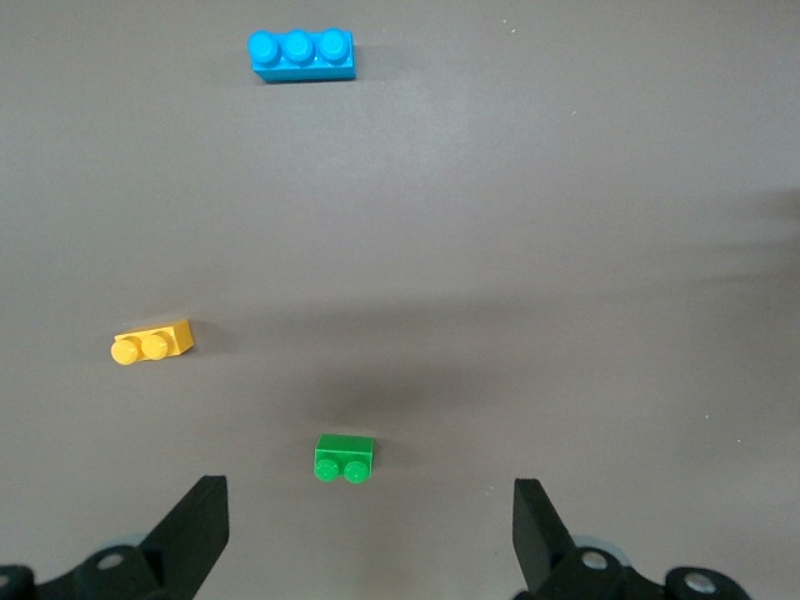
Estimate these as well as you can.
<question>Along the approach vector, what's the offset from the TCP to the blue three-stud brick near column 301, row 56? Answer in centimetres. Answer in a sentence.</question>
<answer>That'd be 29.8 cm.</answer>
<question>Along the approach vector, what's the offset from the TCP to the green two-stud brick near column 344, row 456? Answer in centimetres. Answer in a sentence.</question>
<answer>That'd be 35.3 cm.</answer>
<question>wrist cam: the blue three-stud brick near column 301, row 56 above or below the jaws' center line, how far
Answer in centimetres. Tell me briefly.</question>
<answer>Should be 26.3 cm up.</answer>
<question>Which way is the blue three-stud brick near column 301, row 56 from the fingertips, left or right, and how far? Answer in centimetres. Tell me briefly.</question>
<answer>Close to 8.3 cm to the left.</answer>
<question>Is the green two-stud brick near column 344, row 456 located at the right of the gripper, in this picture? (Y/N)</question>
<answer>N.</answer>
